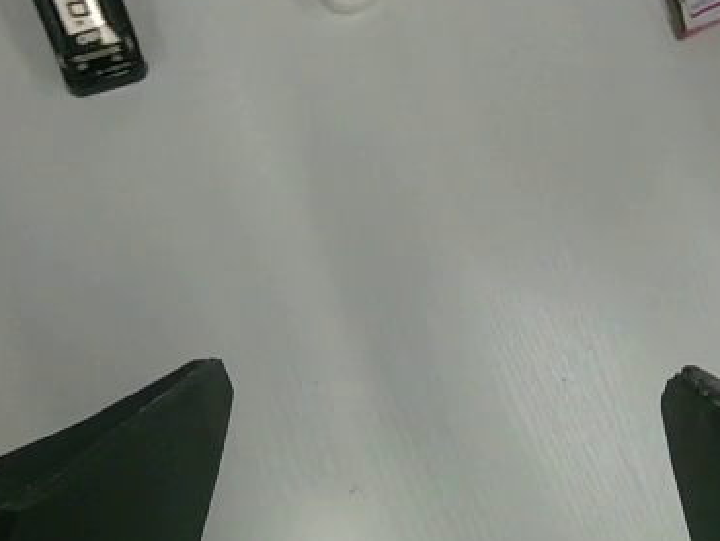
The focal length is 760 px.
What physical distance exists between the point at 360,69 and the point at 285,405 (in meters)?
0.15

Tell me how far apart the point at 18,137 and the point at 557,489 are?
0.26 metres

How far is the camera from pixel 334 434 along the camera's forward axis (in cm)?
31.3

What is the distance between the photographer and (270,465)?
0.31m

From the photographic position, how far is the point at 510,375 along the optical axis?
326 mm

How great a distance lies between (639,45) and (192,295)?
23.8 cm

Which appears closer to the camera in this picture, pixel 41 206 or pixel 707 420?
pixel 707 420

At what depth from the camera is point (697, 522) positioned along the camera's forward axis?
0.12 m

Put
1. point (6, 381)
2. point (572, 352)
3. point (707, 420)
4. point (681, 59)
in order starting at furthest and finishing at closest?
point (681, 59) > point (572, 352) > point (6, 381) > point (707, 420)

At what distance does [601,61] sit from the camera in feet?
1.16

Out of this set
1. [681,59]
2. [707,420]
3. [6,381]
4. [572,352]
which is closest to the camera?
[707,420]

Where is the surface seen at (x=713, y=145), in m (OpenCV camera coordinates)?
(0.172, -0.061, 0.356)

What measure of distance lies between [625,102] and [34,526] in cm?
32.9

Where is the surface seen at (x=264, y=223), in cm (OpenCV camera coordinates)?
(-3.9, -1.9, 32.1)

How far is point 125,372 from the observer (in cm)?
30.5

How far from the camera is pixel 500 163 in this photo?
0.34 metres

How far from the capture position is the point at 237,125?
0.33 metres

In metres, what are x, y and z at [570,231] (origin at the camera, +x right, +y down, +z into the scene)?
(0.096, -0.018, 0.339)

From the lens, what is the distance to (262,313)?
0.32m

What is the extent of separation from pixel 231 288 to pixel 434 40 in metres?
0.14

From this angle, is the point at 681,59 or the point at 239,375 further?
the point at 681,59

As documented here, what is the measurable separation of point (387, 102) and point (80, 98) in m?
0.12
